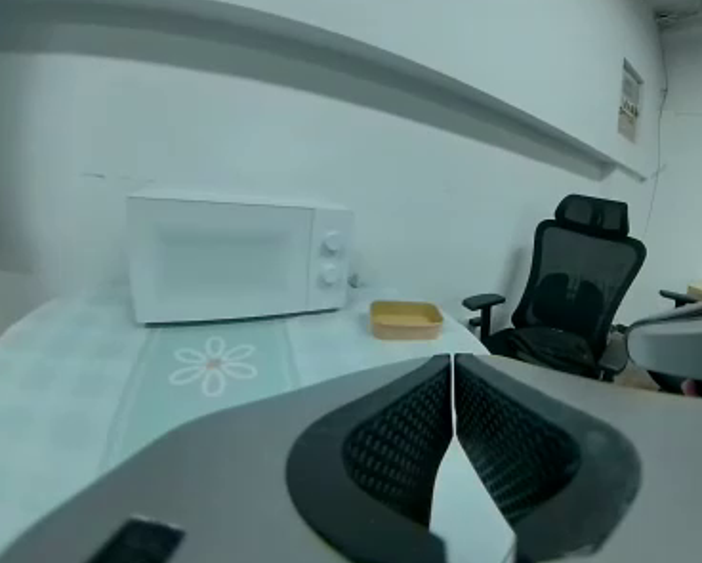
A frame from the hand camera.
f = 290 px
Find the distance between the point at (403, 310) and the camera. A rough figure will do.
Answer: Roughly 73cm.
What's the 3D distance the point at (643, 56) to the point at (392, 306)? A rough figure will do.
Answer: Roughly 268cm.
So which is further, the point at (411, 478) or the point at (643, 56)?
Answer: The point at (643, 56).
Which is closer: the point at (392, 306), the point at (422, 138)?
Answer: The point at (392, 306).
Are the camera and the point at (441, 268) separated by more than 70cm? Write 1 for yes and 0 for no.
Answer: 1
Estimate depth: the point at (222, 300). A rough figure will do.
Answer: Roughly 61cm.
